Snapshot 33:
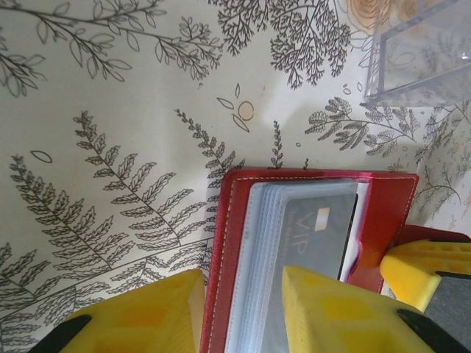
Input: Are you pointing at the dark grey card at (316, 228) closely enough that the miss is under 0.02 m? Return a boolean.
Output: False
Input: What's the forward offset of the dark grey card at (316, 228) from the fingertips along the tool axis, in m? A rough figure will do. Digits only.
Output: 0.04
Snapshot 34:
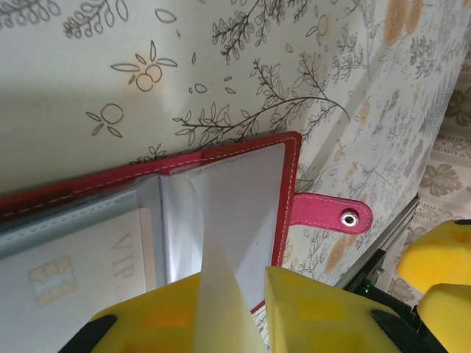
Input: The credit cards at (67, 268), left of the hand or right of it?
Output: left
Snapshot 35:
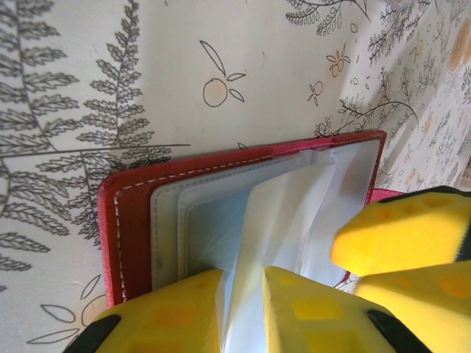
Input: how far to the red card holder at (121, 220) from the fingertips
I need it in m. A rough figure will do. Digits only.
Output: 0.05
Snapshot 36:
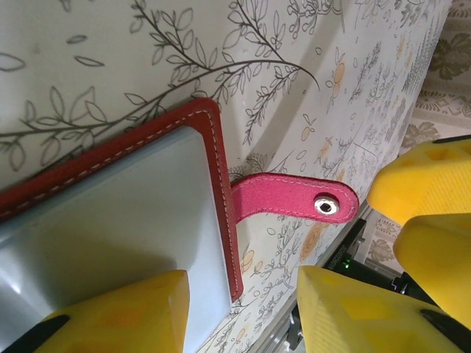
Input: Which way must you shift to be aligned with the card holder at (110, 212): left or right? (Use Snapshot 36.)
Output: left
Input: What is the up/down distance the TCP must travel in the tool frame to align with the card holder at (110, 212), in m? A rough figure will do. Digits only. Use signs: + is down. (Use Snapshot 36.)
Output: -0.03
